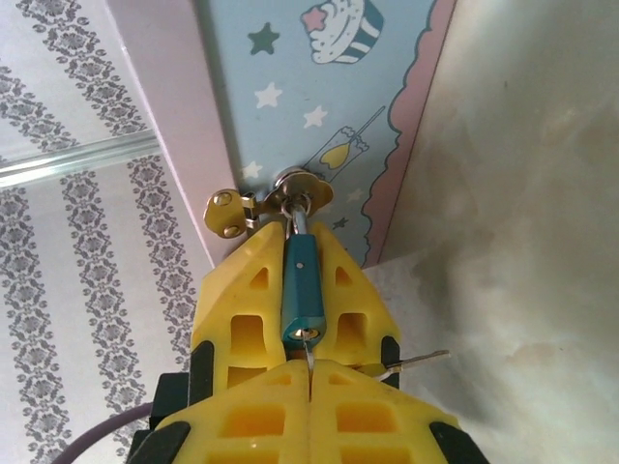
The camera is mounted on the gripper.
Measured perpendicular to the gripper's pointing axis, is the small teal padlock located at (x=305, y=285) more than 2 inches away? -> no
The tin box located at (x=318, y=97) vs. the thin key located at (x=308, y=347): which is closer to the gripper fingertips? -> the thin key
